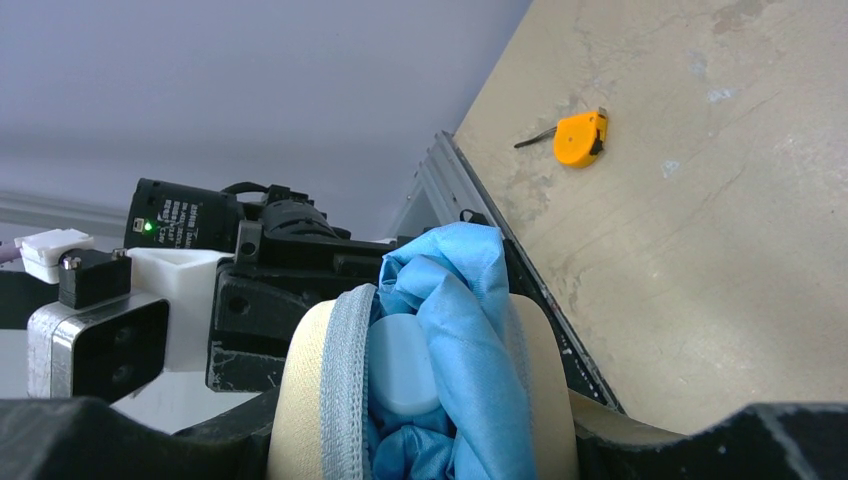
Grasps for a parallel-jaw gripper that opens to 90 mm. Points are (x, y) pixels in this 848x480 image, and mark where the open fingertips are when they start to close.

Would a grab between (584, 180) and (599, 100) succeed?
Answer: Yes

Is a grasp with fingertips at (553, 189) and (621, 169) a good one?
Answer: No

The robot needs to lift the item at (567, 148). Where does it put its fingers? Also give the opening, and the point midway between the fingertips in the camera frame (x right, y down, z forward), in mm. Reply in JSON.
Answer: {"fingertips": [[568, 174], [605, 99]], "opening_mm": 88, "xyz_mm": [171, -119, 477]}

